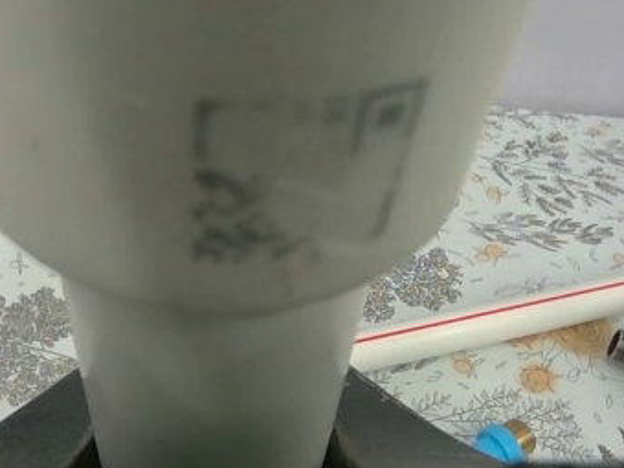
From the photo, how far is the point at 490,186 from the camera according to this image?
0.579m

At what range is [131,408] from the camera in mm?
69

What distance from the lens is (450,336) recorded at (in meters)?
0.466

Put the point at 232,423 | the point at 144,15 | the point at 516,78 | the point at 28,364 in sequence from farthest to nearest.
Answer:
the point at 516,78 > the point at 28,364 > the point at 232,423 > the point at 144,15

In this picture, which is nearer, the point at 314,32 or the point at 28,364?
the point at 314,32

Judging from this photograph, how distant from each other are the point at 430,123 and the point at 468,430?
0.405 meters

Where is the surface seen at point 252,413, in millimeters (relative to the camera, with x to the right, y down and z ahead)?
(-6, 17, 68)

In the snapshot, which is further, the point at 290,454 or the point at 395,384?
the point at 395,384

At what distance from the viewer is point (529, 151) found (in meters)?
0.614

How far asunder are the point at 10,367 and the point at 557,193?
42.0cm

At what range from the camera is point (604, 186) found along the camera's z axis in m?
0.590

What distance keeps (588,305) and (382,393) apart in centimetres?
41.8

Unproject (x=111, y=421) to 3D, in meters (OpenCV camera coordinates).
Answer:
(-0.021, 0.019, 0.072)

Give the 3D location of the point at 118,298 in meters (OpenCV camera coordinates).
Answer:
(-0.016, 0.005, 0.057)

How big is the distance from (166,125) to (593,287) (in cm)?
48.3

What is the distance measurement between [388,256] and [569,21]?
604 mm

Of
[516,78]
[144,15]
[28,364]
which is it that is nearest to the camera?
[144,15]

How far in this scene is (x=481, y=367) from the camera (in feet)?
1.514

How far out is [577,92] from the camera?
0.649 metres

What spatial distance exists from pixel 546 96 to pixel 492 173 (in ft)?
0.372

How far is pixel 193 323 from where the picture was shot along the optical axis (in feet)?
0.191

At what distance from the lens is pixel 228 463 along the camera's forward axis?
0.237 ft
